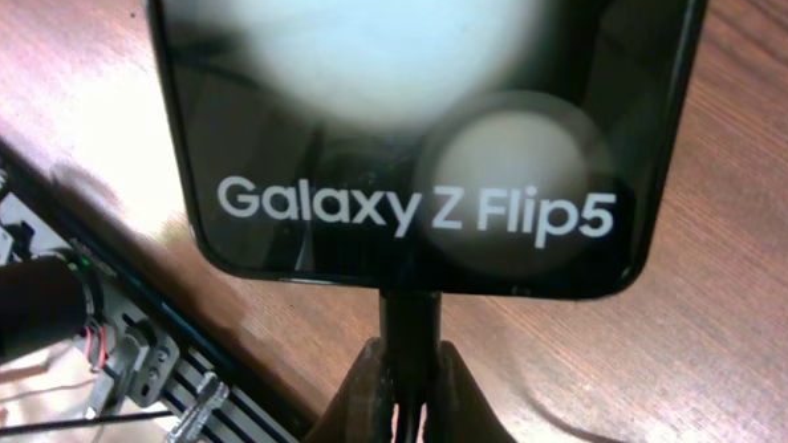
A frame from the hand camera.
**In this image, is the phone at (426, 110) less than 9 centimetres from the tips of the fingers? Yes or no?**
Yes

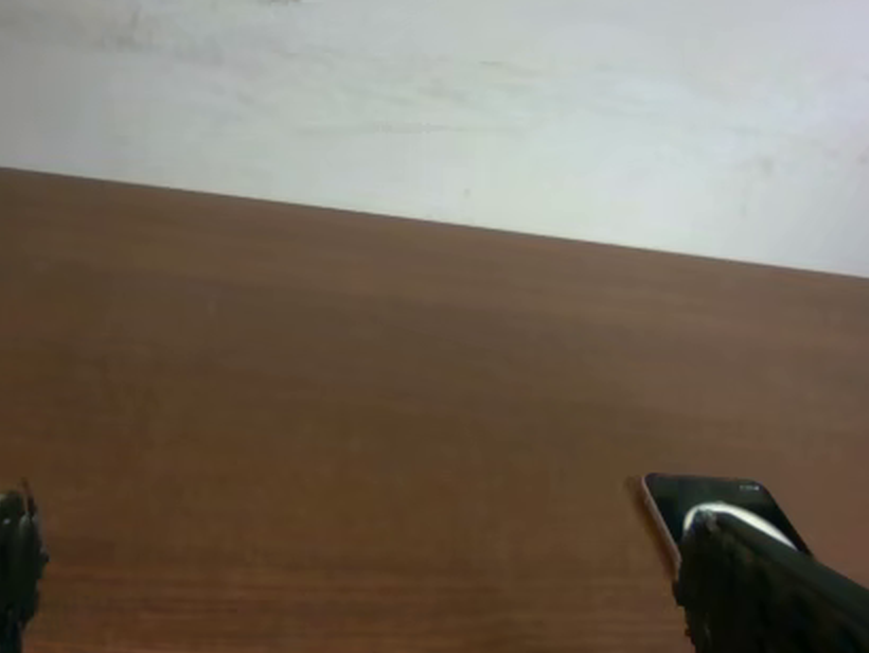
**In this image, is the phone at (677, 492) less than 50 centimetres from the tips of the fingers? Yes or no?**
Yes

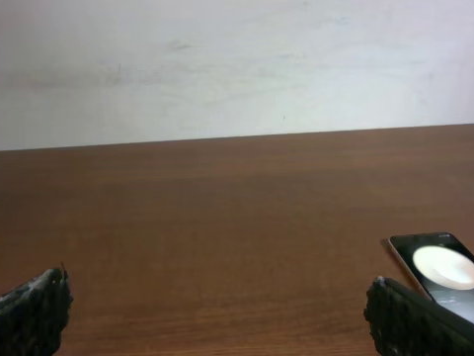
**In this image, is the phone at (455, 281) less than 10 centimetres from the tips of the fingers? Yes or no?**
No

